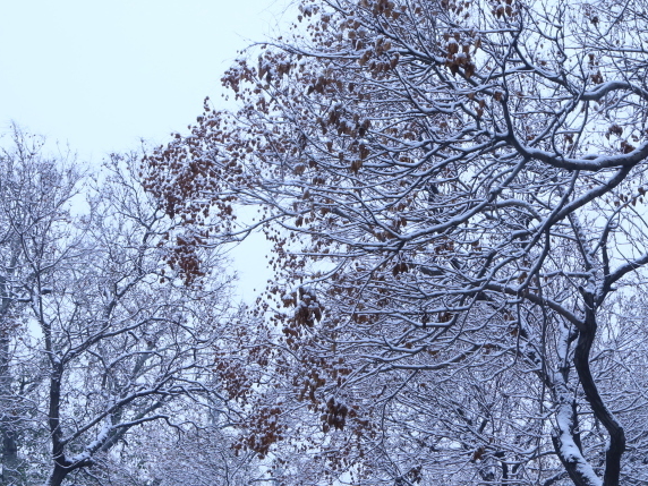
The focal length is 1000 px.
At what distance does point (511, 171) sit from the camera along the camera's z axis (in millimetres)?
7734

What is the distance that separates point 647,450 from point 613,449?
359 cm

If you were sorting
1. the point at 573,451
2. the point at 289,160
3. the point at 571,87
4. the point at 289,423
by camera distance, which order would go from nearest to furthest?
the point at 571,87 < the point at 289,160 < the point at 573,451 < the point at 289,423

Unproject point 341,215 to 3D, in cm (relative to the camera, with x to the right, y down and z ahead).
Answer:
(15, -24, 875)

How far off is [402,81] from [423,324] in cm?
205

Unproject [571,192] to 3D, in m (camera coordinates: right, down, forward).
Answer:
(1.89, -0.39, 7.63)

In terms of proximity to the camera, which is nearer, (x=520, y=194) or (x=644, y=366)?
(x=520, y=194)

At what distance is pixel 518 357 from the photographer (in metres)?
11.2

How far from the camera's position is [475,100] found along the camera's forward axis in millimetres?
7876

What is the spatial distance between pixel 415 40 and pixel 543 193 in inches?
88.2

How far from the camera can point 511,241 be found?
319 inches

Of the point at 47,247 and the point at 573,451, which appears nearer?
the point at 573,451

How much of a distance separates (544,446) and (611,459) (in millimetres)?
3139

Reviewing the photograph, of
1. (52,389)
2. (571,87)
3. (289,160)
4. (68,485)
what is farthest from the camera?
(68,485)

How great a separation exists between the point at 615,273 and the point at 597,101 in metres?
2.78

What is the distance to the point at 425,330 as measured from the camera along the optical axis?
29.6 feet

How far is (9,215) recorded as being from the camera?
57.5 ft

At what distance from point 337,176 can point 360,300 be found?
4.03 feet

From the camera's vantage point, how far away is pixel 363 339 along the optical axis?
969cm

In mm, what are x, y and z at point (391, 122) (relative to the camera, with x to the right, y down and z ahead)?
(560, -999, 8307)

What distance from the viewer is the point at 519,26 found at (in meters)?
7.33

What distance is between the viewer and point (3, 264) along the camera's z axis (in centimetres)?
1744

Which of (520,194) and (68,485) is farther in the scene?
(68,485)
